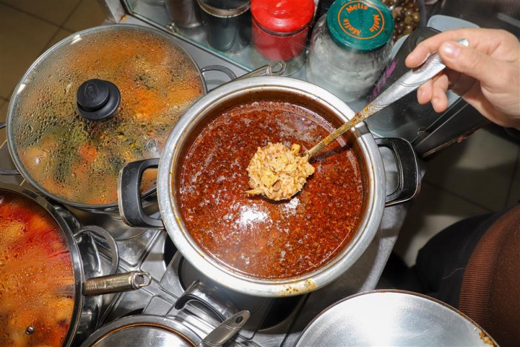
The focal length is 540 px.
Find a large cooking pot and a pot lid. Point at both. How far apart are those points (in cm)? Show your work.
Large cooking pot: at (293, 97), depth ≈ 75.3 cm
Pot lid: at (99, 110), depth ≈ 74.4 cm
Gap across the image ≈ 27.1 cm
Depth gap = 75.3 − 74.4 = 0.9 cm
Straight-line distance = √(gap across the image² + depth gap²) = √(27.1² + 0.9²) = 27.1 cm
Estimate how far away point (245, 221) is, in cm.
73.0
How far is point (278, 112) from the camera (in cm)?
76.9
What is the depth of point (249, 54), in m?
0.986
